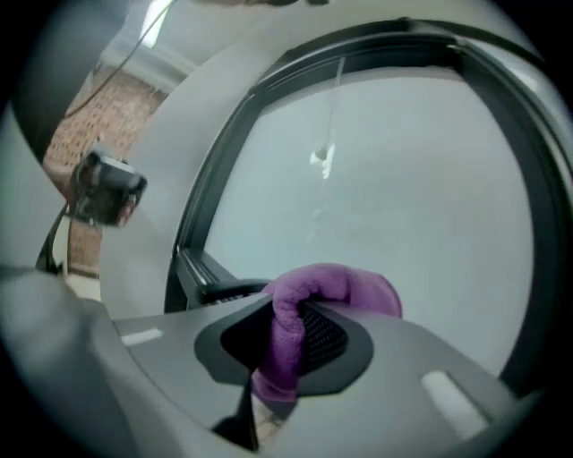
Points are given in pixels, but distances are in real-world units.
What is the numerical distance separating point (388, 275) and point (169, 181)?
0.662 meters

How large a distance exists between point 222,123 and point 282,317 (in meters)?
0.717

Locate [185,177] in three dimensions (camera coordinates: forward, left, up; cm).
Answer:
(43.2, 39.0, 19.2)

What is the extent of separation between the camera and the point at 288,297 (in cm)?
8.7

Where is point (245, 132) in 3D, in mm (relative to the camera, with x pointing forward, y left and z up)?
(479, 171, 391)

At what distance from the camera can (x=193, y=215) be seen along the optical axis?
400 millimetres

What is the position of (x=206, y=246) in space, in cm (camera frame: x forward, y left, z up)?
(41.4, 27.2, -6.5)

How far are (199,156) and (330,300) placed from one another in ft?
2.060

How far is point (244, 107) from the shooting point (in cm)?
45.8

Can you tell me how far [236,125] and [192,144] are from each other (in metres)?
0.193

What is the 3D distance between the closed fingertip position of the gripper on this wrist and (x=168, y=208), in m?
0.540

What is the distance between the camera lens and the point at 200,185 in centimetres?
41.5

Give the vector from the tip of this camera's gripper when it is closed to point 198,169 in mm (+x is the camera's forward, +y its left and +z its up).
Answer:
(349, 345, 283)

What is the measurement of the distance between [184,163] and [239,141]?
0.759 ft

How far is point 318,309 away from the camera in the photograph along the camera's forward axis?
75 millimetres

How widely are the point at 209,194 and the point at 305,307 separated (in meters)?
0.477

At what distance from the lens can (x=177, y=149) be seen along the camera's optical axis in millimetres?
393

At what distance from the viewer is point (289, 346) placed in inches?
2.97

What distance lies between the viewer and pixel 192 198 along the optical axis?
1.359ft

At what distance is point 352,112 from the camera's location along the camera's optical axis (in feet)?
0.766
